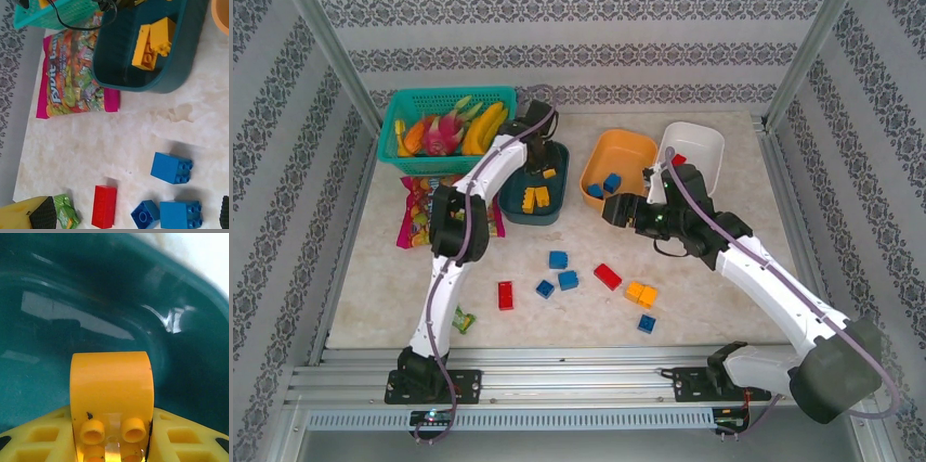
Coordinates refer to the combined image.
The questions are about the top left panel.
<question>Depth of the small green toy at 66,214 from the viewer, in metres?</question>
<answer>Somewhere near 0.463 metres.</answer>
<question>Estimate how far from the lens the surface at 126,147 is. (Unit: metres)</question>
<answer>It's 0.400 metres away.</answer>
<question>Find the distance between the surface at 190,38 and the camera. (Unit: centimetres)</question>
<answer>Around 30.1 centimetres.</answer>
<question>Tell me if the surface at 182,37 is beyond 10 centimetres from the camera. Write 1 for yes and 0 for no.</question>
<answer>1</answer>
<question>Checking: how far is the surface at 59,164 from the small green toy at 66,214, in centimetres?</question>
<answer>~12.1 centimetres</answer>
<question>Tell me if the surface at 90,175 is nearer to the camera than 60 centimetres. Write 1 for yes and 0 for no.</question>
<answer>1</answer>
